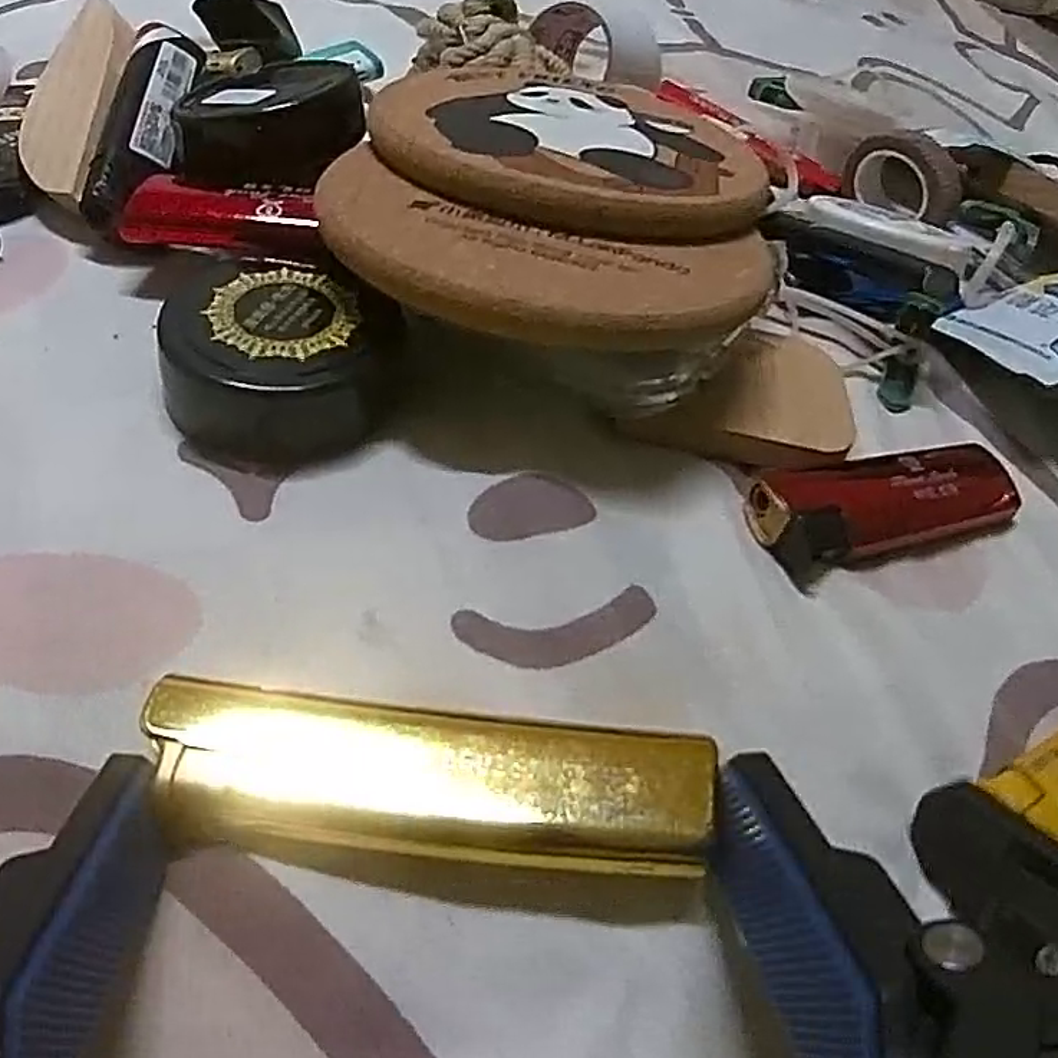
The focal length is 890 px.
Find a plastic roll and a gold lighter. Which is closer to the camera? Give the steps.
Plastic roll: pixel (906, 172), depth ≈ 26.2 cm
Gold lighter: pixel (251, 768), depth ≈ 11.2 cm
Comparison: 11.2 < 26.2
Closer: gold lighter
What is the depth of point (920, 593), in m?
0.162
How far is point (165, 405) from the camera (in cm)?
16.9
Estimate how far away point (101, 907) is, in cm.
8.7
